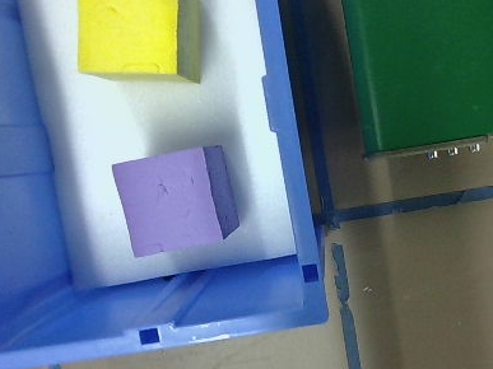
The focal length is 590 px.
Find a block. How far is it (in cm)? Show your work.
Position in the image: (175, 194)
Opposite edges: (123, 212), (231, 190)
Apparent size = sqrt((231 - 123)**2 + (212 - 190)**2) = 110 px
Real size ~ 7.2 cm
Distance = focal length * real size / apparent size = 590 * 7.2 / 110 = 38.6 cm
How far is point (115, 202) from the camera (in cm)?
42.1
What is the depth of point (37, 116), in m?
0.413
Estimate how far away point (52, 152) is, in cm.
42.0
